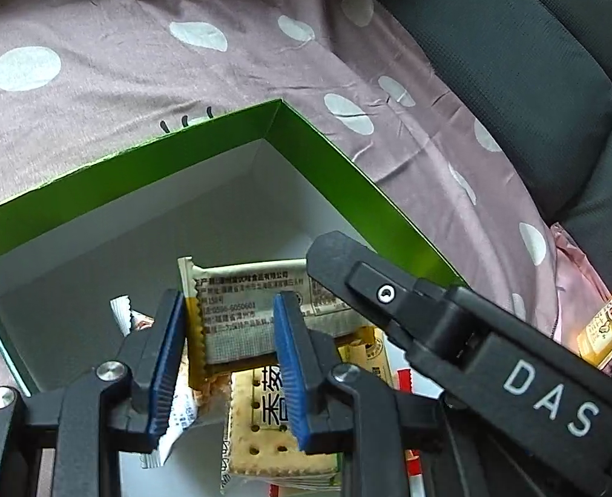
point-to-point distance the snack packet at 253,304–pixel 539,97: 26.8 inches.
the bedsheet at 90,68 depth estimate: 9.9 inches.
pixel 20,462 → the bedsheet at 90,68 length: 12.3 inches.
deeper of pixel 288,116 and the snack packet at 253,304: Pixel 288,116.
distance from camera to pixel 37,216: 5.1 inches.
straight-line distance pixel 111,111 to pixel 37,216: 5.8 inches.
